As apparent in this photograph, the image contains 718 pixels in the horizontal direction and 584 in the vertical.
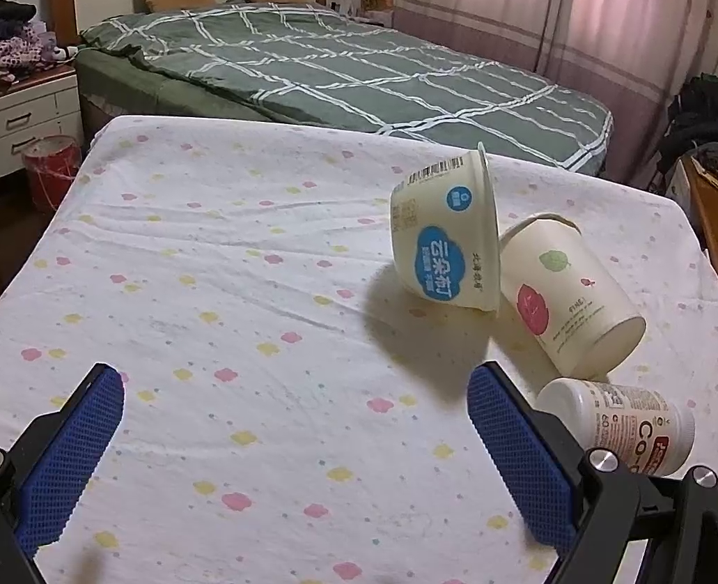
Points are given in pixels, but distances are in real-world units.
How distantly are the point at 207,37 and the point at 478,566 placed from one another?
1896 millimetres

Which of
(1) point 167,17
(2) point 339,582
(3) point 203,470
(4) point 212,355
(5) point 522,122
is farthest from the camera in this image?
(1) point 167,17

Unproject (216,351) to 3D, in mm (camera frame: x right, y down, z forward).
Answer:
(-66, 29, 193)

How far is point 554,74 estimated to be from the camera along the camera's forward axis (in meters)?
2.381

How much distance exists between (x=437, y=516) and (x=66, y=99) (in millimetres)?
1885

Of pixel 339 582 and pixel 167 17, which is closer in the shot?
pixel 339 582

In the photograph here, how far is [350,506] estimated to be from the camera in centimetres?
15.2

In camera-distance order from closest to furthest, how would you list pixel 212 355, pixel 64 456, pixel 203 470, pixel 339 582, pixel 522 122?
1. pixel 64 456
2. pixel 339 582
3. pixel 203 470
4. pixel 212 355
5. pixel 522 122

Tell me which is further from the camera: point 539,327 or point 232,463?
point 539,327

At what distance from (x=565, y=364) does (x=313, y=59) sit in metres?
1.514

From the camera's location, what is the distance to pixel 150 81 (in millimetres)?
1145

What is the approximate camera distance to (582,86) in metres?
2.304

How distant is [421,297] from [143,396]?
14.7cm

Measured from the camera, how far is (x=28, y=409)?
14.2 cm

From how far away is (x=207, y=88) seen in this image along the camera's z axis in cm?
105.9

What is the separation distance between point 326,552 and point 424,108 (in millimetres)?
1150

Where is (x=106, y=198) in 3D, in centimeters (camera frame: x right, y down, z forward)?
(-17.7, -6.4, 25.9)

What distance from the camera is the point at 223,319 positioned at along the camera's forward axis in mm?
207

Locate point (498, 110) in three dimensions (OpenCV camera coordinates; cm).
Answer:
(46.8, -56.5, 124.8)

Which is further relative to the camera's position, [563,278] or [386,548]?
[563,278]

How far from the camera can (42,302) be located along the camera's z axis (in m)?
0.185

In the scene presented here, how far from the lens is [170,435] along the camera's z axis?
156mm

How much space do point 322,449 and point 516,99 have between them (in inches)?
64.26
